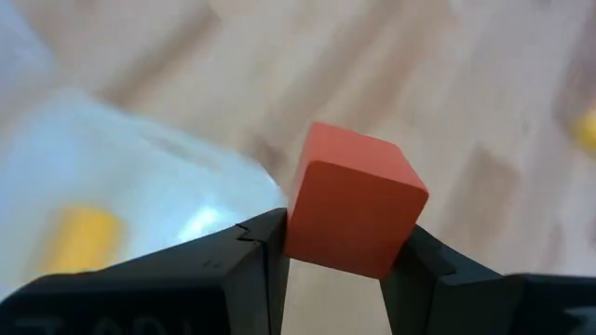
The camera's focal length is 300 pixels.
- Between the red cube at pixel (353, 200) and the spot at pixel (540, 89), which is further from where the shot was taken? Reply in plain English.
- In terms of distance to the camera, between the spot at pixel (540, 89) and the red cube at pixel (353, 200) the larger belongs to the spot at pixel (540, 89).
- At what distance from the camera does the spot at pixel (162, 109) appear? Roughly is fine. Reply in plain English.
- The distance from the camera to the spot at pixel (162, 109) comes out to 0.26m.
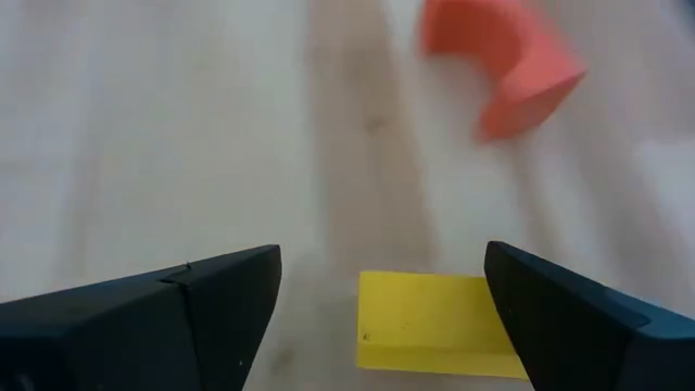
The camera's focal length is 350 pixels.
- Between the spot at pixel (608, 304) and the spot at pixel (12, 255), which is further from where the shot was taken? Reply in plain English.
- In terms of distance to the camera, between the spot at pixel (12, 255) and the spot at pixel (608, 304) the larger belongs to the spot at pixel (12, 255).
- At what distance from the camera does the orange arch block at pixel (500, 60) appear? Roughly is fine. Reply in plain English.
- The distance from the camera to the orange arch block at pixel (500, 60) comes out to 0.13m.
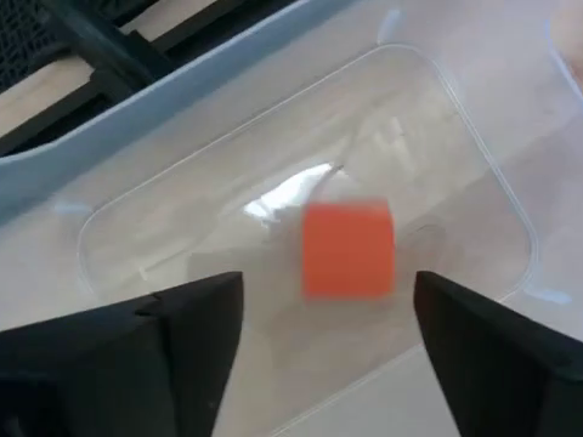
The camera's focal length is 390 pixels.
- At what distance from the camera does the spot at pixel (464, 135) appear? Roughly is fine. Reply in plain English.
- The distance from the camera to the spot at pixel (464, 135) comes out to 0.17m.
